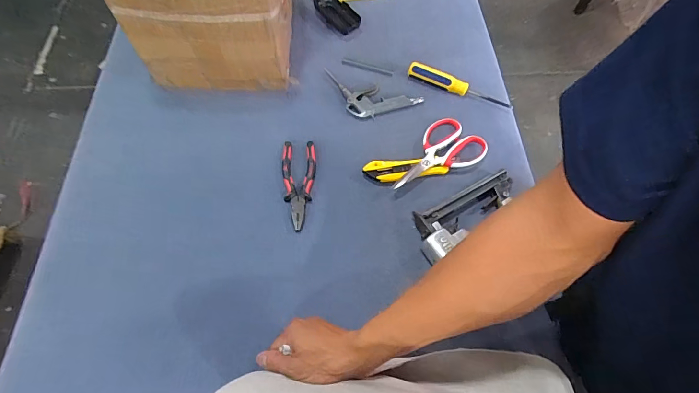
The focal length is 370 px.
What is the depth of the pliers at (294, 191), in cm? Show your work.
Edges: (291, 143), (291, 221)
True size parallel to the image plane ≈ 12.4 cm
Apparent size = 221 - 143 = 78 px
Distance = focal length × true size / apparent size = 370 × 12.4 / 78 = 58.8 cm
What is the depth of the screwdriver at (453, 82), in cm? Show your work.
Edges: (408, 66), (511, 108)
True size parallel to the image plane ≈ 20.2 cm
Apparent size = √((511 - 408)² + (108 - 66)²) = 111 px
Distance = focal length × true size / apparent size = 370 × 20.2 / 111 = 67.3 cm
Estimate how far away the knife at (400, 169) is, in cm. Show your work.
Edges: (362, 171), (449, 169)
True size parallel to the image plane ≈ 14.1 cm
Apparent size = √((449 - 362)² + (171 - 169)²) = 87 px
Distance = focal length × true size / apparent size = 370 × 14.1 / 87 = 60.0 cm
